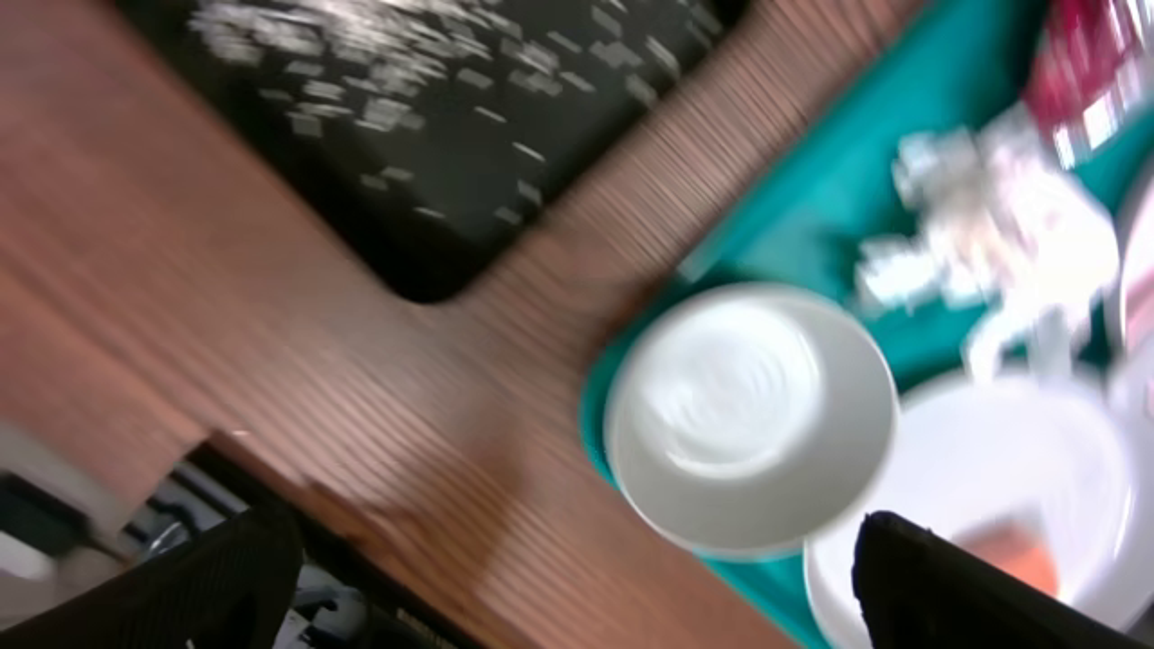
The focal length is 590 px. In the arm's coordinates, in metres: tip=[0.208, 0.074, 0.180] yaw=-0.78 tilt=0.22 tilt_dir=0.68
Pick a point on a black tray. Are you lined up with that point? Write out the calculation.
Black tray: pixel (435, 163)
Where the gripper would land: (567, 303)
Gap right in the picture ≈ -0.058 m
Gap up in the picture ≈ 0.065 m
Picture right, in the arm's axes = (cos(yaw), sin(yaw)) = (cos(-0.78), sin(-0.78)) = (0.711, -0.703)
Picture up, in the arm's axes = (-sin(yaw), cos(yaw)) = (0.703, 0.711)
Move = gap right × picture right + gap up × picture up = -0.058 × (0.711, -0.703) + 0.065 × (0.703, 0.711) = (0.004, 0.087) m
Target = tip + move = (0.208, 0.074) + (0.004, 0.087) = (0.212, 0.161) m
Length of the move = √(0.004² + 0.087²) = 0.087 m
Lined up (within 0.02 m)? 0.087 ≥ 0.02, so no
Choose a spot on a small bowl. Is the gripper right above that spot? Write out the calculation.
Small bowl: pixel (749, 417)
Where the gripper would land: (567, 303)
Gap right in the picture ≈ 0.087 m
Gap up in the picture ≈ -0.053 m
Picture right, in the arm's axes = (cos(yaw), sin(yaw)) = (cos(-0.78), sin(-0.78)) = (0.711, -0.703)
Picture up, in the arm's axes = (-sin(yaw), cos(yaw)) = (0.703, 0.711)
Move = gap right × picture right + gap up × picture up = 0.087 × (0.711, -0.703) + (-0.053) × (0.703, 0.711) = (0.025, -0.099) m
Target = tip + move = (0.208, 0.074) + (0.025, -0.099) = (0.233, -0.025) m
Length of the move = √(0.025² + (-0.099)²) = 0.102 m
Lined up (within 0.02 m)? 0.102 ≥ 0.02, so no
